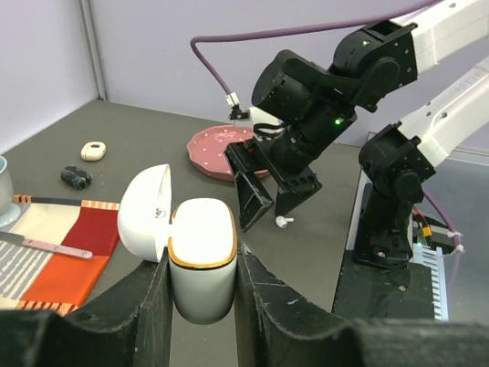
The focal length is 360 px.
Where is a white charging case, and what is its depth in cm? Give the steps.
Position in the image: (200, 235)
Edges: (136, 177), (233, 296)
Span in the image = sqrt((233 - 136)^2 + (296 - 177)^2) = 154 px
Real span ≈ 5.4 cm
Depth = focal length * real span / span in the image = 360 * 5.4 / 154 = 12.6 cm
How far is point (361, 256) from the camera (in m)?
0.50
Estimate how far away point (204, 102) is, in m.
0.92
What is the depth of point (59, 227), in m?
0.56
